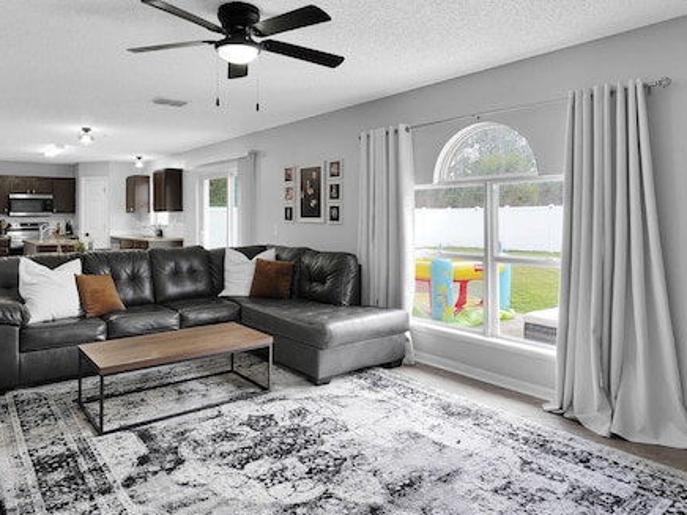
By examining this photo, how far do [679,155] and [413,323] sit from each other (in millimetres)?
2431

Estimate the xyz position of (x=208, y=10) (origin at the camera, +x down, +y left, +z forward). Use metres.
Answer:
(-1.41, 0.77, 2.73)

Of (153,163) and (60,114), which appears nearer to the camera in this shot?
(60,114)

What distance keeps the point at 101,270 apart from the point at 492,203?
3545mm

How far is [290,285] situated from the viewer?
5090 mm

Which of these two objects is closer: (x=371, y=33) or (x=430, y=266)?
(x=371, y=33)

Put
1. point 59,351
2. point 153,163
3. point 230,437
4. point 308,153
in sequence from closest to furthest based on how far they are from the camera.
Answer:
1. point 230,437
2. point 59,351
3. point 308,153
4. point 153,163

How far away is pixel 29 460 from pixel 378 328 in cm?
264

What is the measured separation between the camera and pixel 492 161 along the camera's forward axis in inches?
166

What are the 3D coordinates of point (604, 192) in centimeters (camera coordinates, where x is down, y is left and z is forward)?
(-42, -163, 333)

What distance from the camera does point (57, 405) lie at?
327 centimetres

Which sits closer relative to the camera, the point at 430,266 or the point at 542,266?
the point at 542,266

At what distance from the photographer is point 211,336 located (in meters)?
3.59

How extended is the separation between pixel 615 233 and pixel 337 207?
9.33ft

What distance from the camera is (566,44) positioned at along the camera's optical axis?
3541mm

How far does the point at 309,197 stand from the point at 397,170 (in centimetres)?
150

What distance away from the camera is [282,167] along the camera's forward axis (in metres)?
6.27

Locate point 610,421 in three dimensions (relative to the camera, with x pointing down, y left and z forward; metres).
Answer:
(1.00, -1.62, 3.31)

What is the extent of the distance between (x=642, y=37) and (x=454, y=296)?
93.3 inches

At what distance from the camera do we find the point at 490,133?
4214 mm

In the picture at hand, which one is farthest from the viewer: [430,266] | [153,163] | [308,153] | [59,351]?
[153,163]

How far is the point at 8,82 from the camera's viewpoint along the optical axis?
3.99 meters

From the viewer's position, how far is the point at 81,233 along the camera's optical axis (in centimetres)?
987
